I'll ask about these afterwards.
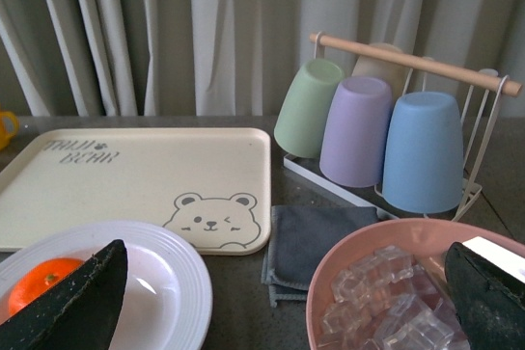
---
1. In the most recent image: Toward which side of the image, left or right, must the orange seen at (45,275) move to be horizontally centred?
right
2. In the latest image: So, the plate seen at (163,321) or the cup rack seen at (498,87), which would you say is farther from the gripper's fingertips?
cup rack
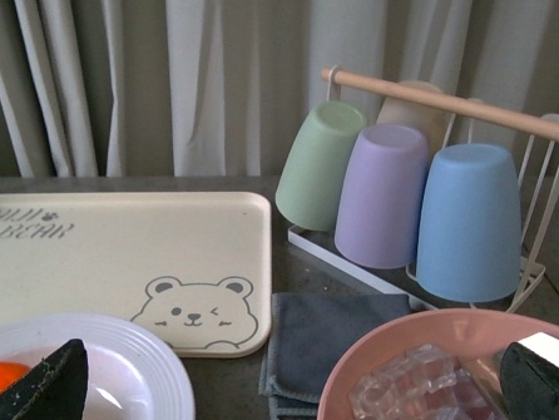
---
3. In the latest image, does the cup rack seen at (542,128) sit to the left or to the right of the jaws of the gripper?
right
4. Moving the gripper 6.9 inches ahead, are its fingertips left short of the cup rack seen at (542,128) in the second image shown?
yes
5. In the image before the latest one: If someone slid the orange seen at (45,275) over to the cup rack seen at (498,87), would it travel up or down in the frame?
up
